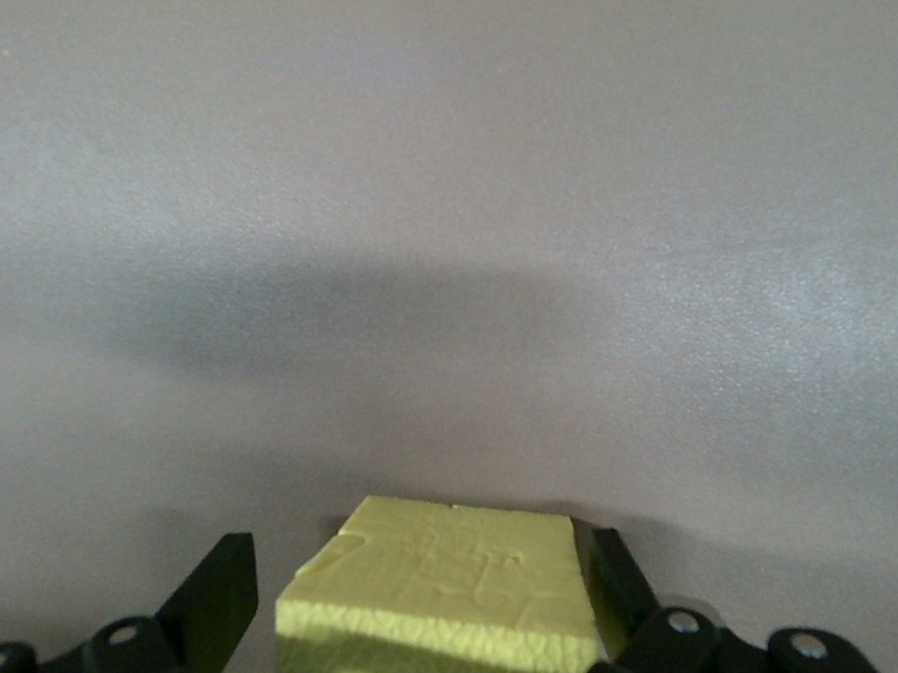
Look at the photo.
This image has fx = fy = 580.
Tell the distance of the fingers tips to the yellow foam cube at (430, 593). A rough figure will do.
Around 5 cm
